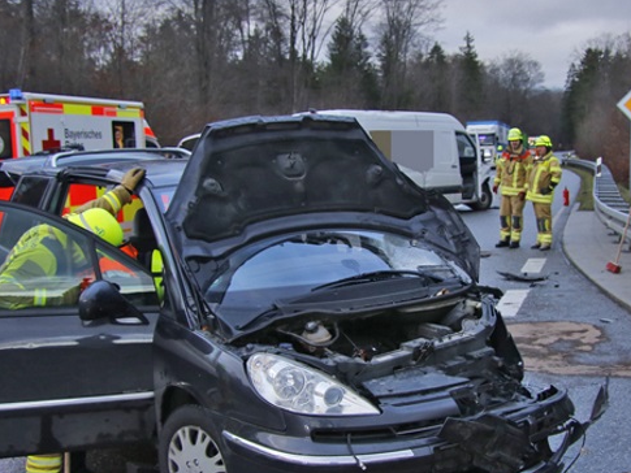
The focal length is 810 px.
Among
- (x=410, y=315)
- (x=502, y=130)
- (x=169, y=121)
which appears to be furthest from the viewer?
(x=502, y=130)

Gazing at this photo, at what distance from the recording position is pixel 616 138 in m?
37.5

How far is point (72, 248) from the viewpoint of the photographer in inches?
167

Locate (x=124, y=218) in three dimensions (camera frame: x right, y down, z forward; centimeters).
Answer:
(-129, -12, 543)

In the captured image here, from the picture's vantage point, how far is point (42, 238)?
13.8 ft

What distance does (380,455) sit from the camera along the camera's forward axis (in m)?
3.17

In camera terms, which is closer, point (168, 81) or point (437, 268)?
point (437, 268)

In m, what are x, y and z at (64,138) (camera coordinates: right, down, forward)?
(-4.04, -1.58, 12.92)

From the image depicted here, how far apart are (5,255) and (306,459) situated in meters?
2.07

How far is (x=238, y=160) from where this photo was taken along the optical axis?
4403mm

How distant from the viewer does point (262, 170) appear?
14.6ft

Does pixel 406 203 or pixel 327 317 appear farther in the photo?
pixel 406 203

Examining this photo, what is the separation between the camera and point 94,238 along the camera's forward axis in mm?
4206

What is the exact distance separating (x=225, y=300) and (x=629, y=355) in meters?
4.40

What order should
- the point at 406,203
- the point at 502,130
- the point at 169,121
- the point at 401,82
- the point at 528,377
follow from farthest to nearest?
the point at 401,82 → the point at 502,130 → the point at 169,121 → the point at 528,377 → the point at 406,203

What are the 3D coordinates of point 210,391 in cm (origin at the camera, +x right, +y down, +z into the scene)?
(-46, 67, 350)

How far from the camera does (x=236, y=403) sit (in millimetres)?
3377

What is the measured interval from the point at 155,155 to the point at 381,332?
170 inches

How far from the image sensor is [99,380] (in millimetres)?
3932

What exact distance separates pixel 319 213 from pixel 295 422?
1.56 metres

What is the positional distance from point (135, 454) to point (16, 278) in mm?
1365

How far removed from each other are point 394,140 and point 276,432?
17.0 m

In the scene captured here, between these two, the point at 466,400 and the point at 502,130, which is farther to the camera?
the point at 502,130
